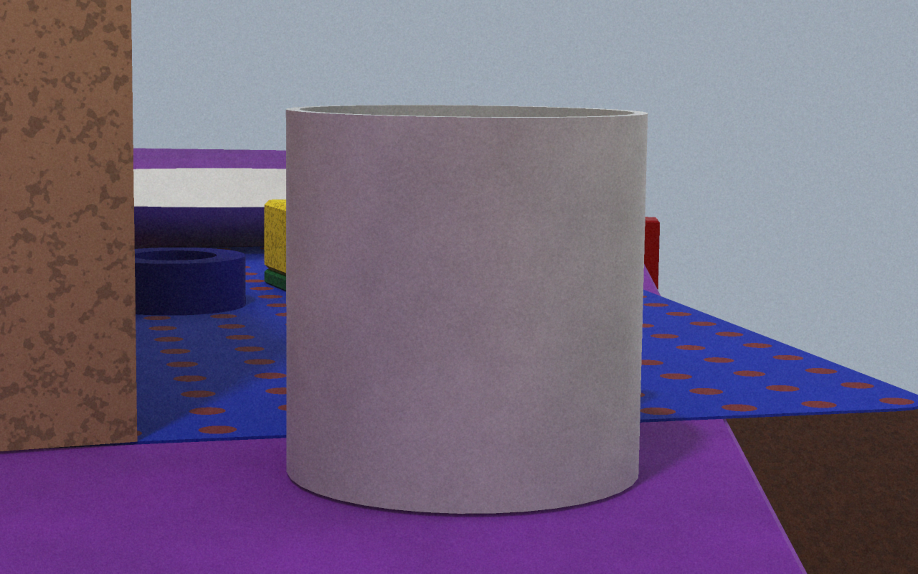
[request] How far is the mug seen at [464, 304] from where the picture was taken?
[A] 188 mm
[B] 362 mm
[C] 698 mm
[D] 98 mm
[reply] [B]
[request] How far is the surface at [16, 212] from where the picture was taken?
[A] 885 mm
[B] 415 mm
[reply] [B]
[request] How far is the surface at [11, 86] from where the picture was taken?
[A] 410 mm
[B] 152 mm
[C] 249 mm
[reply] [A]
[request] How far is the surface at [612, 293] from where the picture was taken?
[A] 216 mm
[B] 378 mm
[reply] [B]
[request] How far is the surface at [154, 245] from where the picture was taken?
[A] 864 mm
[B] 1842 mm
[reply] [A]
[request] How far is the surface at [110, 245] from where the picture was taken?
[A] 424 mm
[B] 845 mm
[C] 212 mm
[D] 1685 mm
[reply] [A]
